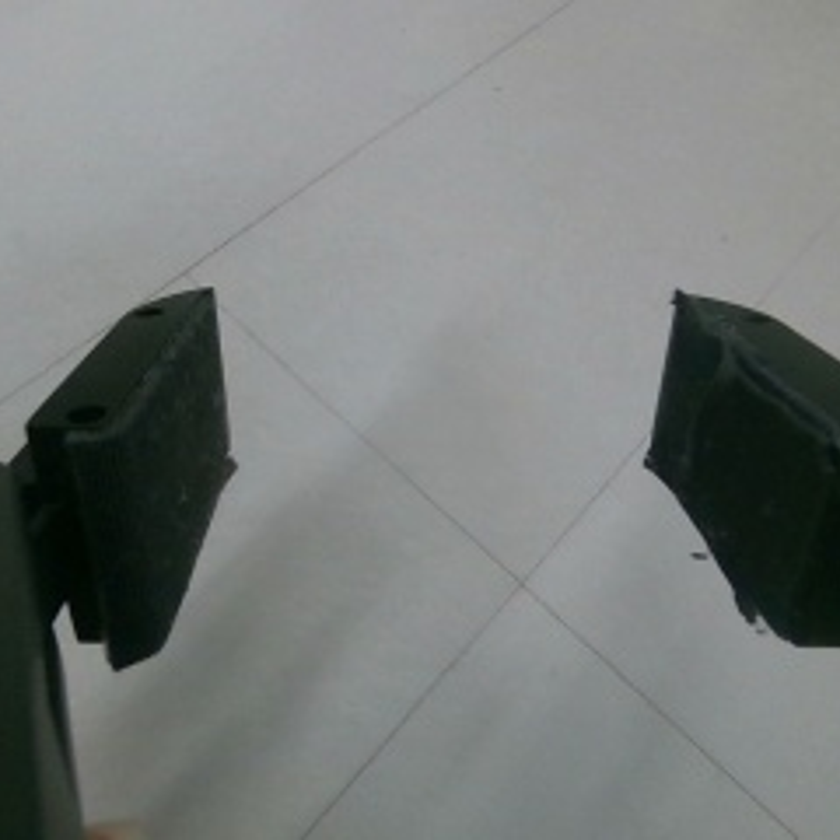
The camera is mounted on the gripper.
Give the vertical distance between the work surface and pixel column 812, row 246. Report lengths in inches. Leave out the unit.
0.0
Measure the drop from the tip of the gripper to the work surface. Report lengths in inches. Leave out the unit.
1.6
